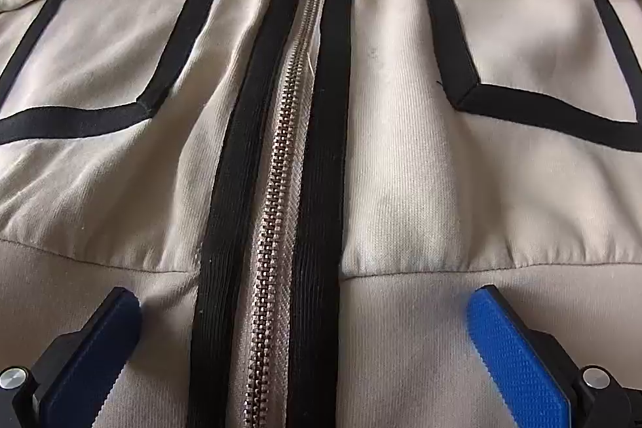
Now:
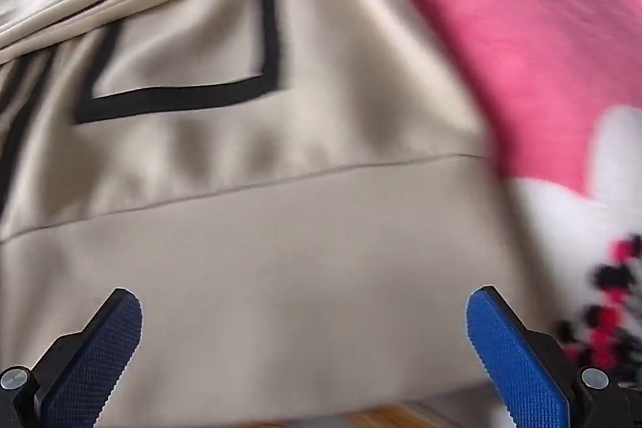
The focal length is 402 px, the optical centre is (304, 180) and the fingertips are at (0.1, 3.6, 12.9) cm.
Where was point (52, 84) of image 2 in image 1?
[364, 29]
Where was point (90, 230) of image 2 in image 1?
[526, 284]
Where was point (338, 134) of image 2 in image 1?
out of view
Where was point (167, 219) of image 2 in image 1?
[615, 287]
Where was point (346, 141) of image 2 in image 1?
out of view
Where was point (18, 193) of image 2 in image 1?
[388, 192]
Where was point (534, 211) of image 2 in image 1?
out of view
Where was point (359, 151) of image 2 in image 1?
out of view
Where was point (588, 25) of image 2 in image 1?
out of view
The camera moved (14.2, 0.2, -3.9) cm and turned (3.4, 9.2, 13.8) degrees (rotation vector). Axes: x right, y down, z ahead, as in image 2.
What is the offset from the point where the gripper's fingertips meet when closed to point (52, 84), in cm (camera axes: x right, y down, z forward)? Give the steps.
Match in image 1: (364, 29)
Lens distortion: too large to triangulate
Estimated depth ≈ 21.0 cm
Right of the camera ≈ -15.8 cm
Down from the camera ≈ -6.0 cm
Offset = (right, down, depth) - fingertips = (-15.8, -6.0, 21.0) - (0.1, 3.6, 12.9) = (-15.9, -9.6, 8.1) cm
Would the fingertips close on that exact spot? no
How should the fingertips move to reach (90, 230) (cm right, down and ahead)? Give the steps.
Match in image 1: (526, 284)
Lens distortion: too large to triangulate
Estimated depth ≈ 14.8 cm
Right of the camera ≈ -8.8 cm
Down from the camera ≈ 2.0 cm
Offset = (right, down, depth) - fingertips = (-8.8, 2.0, 14.8) - (0.1, 3.6, 12.9) = (-8.9, -1.6, 1.9) cm
Would the fingertips close on that exact spot? no
